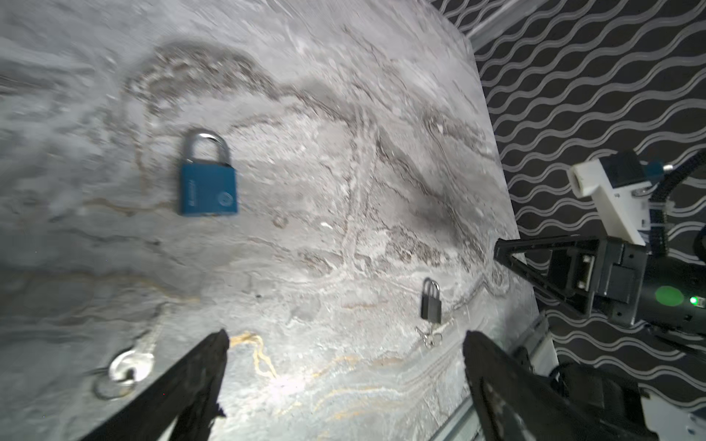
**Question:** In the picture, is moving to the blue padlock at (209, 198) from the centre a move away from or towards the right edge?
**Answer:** away from

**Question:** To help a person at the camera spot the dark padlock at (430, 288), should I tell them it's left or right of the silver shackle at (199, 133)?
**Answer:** right

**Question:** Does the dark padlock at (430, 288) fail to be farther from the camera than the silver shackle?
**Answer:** no

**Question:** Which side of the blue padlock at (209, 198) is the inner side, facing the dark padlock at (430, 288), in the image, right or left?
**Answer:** right

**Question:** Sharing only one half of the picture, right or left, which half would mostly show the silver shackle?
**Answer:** left

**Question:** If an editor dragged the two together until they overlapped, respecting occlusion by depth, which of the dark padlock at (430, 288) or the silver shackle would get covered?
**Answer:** the dark padlock

